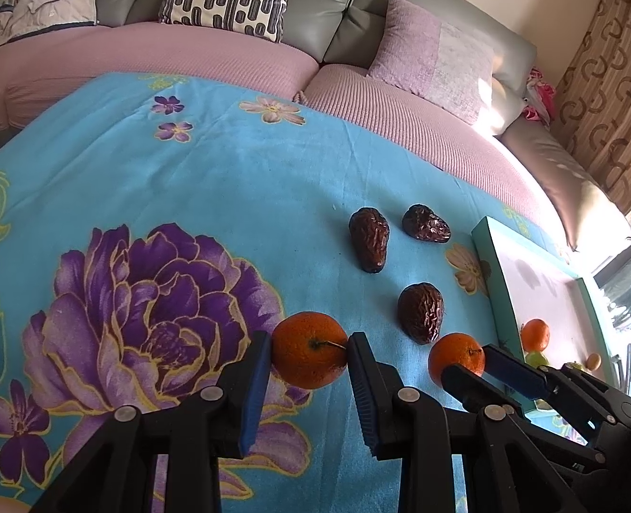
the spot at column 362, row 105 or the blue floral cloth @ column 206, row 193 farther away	The spot at column 362, row 105
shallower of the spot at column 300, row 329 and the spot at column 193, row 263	The spot at column 300, row 329
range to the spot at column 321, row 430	0.141 m
